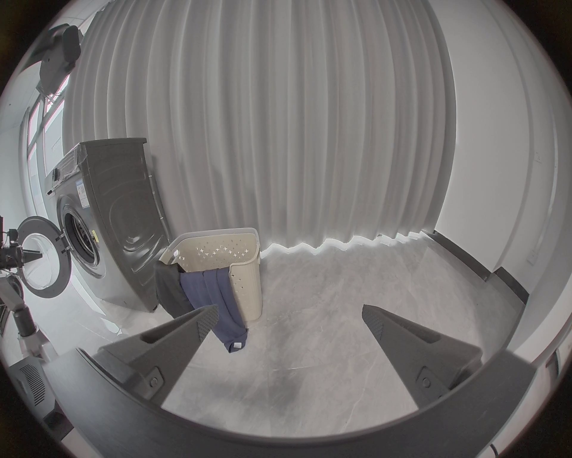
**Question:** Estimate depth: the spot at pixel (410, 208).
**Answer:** 105.1 cm

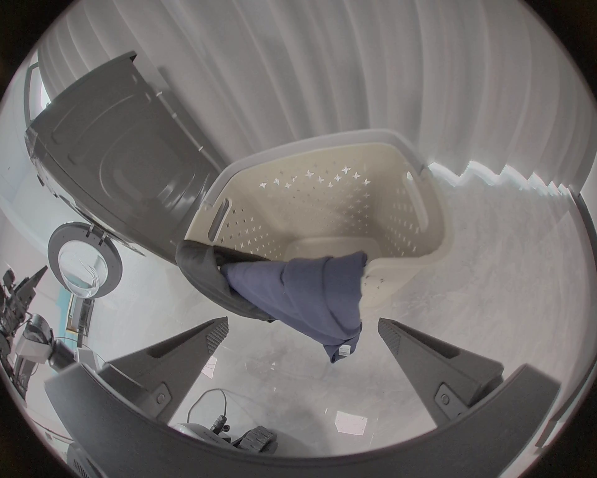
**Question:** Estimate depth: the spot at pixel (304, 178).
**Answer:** 35.1 cm

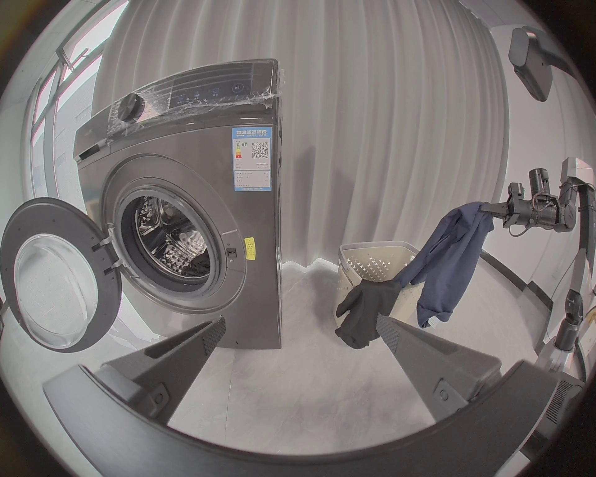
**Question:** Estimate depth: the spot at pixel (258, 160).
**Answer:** 25.3 cm

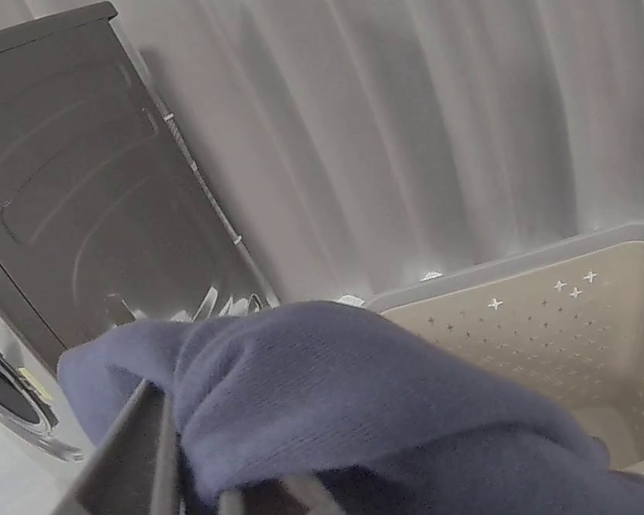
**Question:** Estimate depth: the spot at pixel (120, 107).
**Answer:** 46.9 cm

